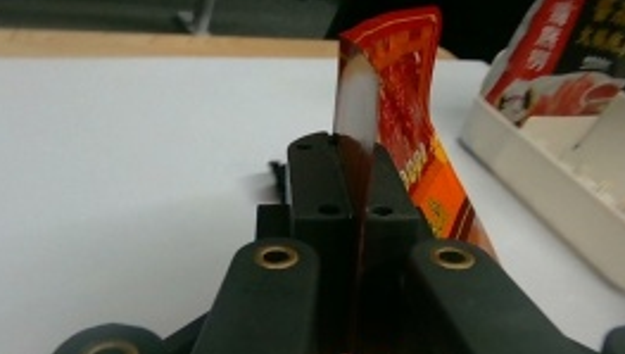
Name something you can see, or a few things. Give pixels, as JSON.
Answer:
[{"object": "packet", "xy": [402, 122]}]

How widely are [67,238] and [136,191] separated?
54 millimetres

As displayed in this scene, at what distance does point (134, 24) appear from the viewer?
191.5 centimetres

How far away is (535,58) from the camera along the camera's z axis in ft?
1.505

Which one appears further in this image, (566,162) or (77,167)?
(566,162)

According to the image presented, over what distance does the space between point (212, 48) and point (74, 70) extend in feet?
0.507

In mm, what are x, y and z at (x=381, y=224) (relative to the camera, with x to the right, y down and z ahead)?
(11, 8, 85)

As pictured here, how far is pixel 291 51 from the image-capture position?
56.5 cm

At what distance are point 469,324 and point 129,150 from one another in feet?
0.992

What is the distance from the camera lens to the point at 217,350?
0.058 metres

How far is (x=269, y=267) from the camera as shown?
0.075 meters

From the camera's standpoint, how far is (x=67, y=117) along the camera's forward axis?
332 millimetres

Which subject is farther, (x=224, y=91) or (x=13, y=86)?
(x=224, y=91)

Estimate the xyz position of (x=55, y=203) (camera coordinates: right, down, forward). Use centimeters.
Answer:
(-13.9, 1.4, 27.4)

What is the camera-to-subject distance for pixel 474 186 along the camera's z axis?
459 millimetres

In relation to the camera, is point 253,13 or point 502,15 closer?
point 502,15

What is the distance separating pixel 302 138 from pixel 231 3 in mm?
2452

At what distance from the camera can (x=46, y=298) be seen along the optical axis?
228mm
